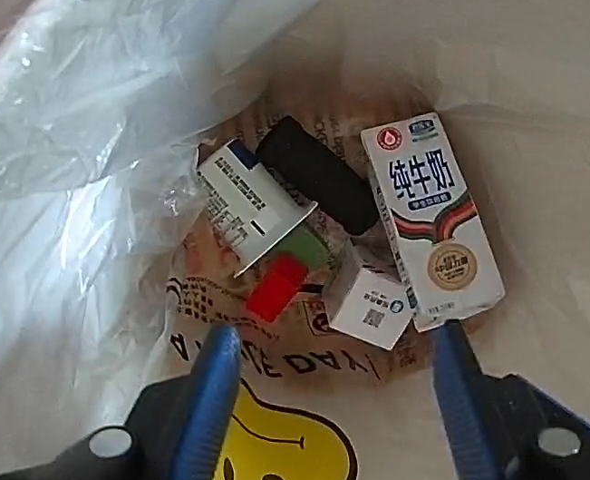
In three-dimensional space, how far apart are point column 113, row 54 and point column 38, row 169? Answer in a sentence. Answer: The Euclidean distance from point column 113, row 54 to point column 38, row 169 measures 2.5 centimetres.
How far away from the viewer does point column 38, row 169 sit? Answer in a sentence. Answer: From the lens, point column 38, row 169 is about 9.3 centimetres away.
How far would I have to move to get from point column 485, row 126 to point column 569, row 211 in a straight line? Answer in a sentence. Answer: Point column 485, row 126 and point column 569, row 211 sit about 7.2 centimetres from each other.
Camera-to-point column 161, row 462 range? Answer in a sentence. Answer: The distance between the camera and point column 161, row 462 comes out to 8.1 centimetres.
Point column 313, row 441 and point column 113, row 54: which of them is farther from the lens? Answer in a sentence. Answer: Checking point column 313, row 441 against point column 113, row 54, the farther from the camera turns out to be point column 313, row 441.
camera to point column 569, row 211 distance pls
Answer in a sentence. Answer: The photo places point column 569, row 211 at a depth of 22.6 centimetres.
